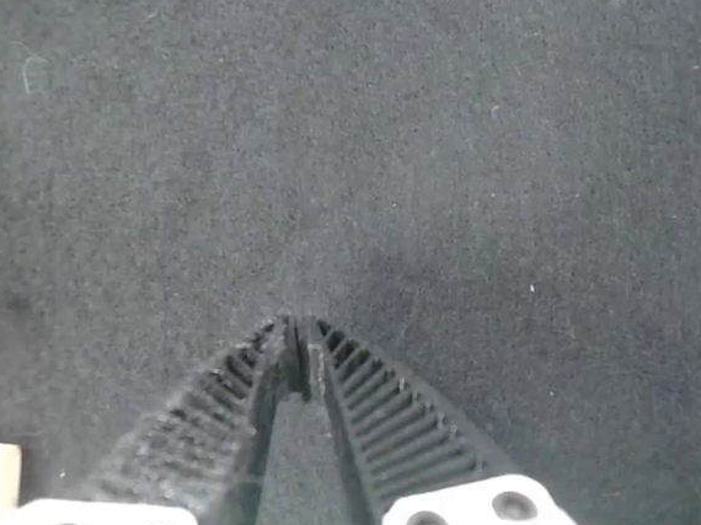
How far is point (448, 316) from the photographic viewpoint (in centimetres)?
15.0

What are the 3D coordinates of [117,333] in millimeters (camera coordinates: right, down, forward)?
(-61, 19, 146)

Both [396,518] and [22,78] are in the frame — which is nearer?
[396,518]

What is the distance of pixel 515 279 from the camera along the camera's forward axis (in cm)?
15.1

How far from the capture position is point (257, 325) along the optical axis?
0.483 feet

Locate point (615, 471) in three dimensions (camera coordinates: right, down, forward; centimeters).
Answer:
(6.9, 5.5, 14.8)

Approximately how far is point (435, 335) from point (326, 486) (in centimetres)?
4.8

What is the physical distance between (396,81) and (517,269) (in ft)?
0.200

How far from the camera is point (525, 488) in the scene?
0.078 meters

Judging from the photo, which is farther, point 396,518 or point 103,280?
point 103,280

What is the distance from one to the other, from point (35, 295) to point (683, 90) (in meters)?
0.184

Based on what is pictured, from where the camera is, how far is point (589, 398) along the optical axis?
0.150m

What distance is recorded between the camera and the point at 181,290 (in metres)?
0.148

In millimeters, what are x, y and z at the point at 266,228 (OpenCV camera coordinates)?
(-23, -9, 149)

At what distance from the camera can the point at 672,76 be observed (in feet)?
0.512

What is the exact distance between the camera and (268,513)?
0.472ft

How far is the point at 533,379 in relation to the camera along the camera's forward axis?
5.88 inches

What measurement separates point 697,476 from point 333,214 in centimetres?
11.8

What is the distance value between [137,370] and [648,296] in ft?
0.450

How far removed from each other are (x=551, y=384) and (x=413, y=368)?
37 millimetres

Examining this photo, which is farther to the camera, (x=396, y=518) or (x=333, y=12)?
(x=333, y=12)
